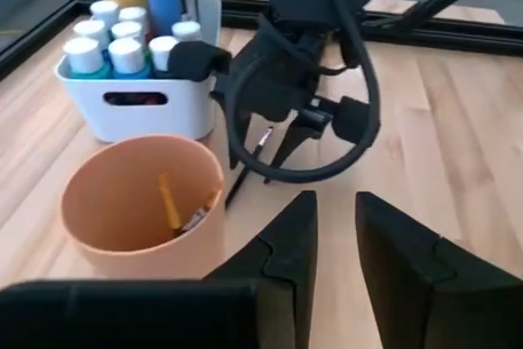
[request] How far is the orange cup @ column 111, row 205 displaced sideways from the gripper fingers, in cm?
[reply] 11.5 cm to the left
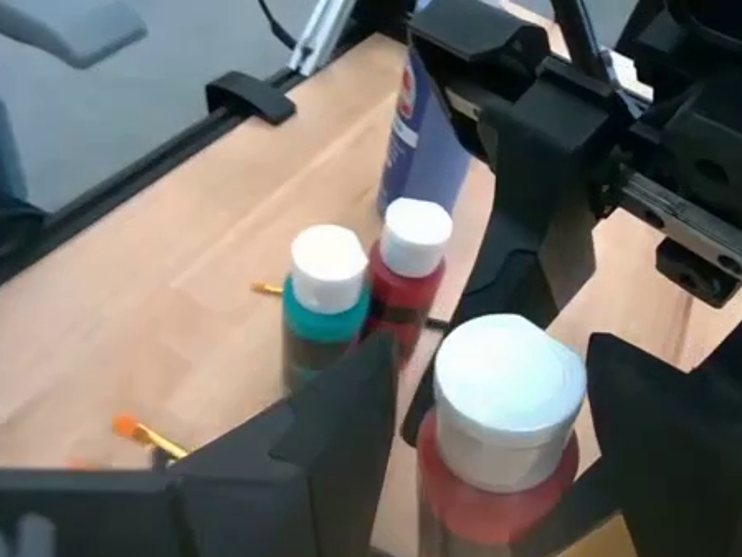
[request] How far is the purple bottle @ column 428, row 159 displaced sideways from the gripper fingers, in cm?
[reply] 2.4 cm to the left
